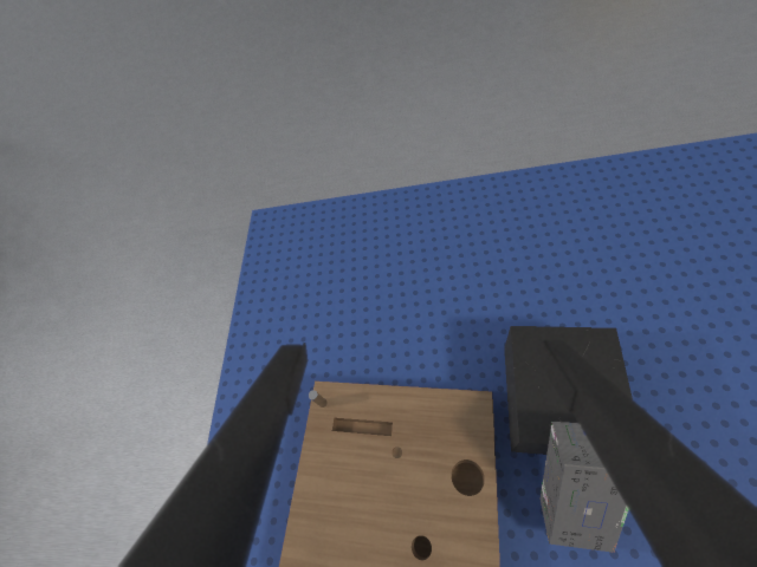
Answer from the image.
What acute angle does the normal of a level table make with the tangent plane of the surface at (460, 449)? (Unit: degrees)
90
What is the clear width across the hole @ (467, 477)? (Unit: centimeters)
2.4
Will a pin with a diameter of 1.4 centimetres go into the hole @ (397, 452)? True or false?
False
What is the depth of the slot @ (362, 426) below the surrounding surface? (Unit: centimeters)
1.1
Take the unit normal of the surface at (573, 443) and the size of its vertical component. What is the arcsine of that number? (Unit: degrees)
58
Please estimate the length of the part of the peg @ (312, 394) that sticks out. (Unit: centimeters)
2.7
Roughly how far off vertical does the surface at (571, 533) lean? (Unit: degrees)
32
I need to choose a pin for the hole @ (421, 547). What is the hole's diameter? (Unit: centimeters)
1.4
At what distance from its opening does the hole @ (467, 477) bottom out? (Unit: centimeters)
2.0
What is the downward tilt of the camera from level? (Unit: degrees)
57
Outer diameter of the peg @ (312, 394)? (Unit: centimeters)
0.8
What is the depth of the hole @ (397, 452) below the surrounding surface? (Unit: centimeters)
0.4
